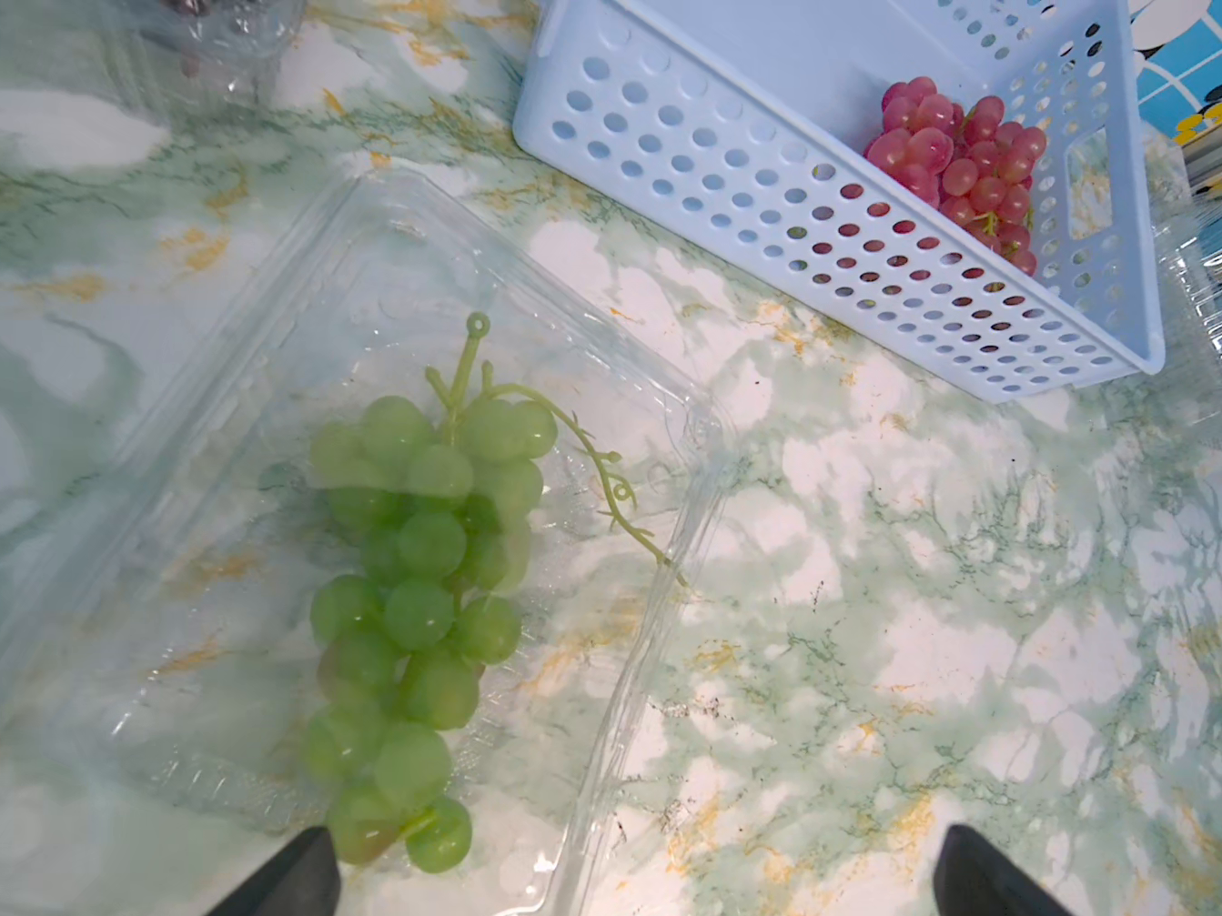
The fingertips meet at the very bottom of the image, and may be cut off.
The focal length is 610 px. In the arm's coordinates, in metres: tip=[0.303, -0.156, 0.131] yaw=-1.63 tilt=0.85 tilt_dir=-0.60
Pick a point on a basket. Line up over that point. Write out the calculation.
Basket: pixel (714, 123)
Spot straight below the gripper: (455, 771)
Offset right in the picture: about 0.066 m
Offset up in the picture: about 0.203 m
Picture right, in the arm's axes = (cos(yaw), sin(yaw)) = (cos(-1.63), sin(-1.63)) = (-0.059, -0.998)
Picture up, in the arm's axes = (-sin(yaw), cos(yaw)) = (0.998, -0.059)
Move = offset right * picture right + offset up * picture up = 0.066 * (-0.059, -0.998) + 0.203 * (0.998, -0.059) = (0.199, -0.078) m
New position = tip + move = (0.303, -0.156) + (0.199, -0.078) = (0.502, -0.234) m
Length of the move = sqrt(0.199^2 + (-0.078)^2) = 0.214 m
Lined up before the move (within 0.02 m)? 0.214 >= 0.02, so no
